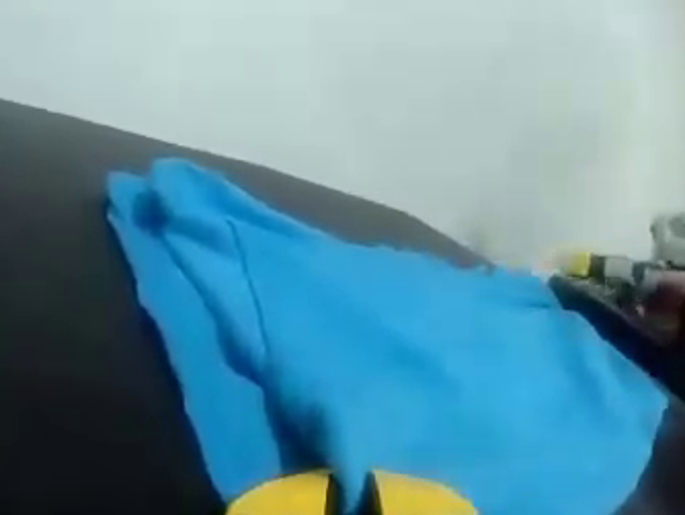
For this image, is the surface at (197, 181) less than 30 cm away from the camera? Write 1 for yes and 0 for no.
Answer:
1
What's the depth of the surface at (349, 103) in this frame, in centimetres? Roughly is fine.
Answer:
71
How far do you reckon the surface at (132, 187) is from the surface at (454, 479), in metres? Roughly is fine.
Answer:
0.23
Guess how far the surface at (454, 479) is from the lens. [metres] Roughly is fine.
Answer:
0.13
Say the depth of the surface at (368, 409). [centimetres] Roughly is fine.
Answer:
14
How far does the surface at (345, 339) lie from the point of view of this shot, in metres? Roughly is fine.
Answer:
0.18
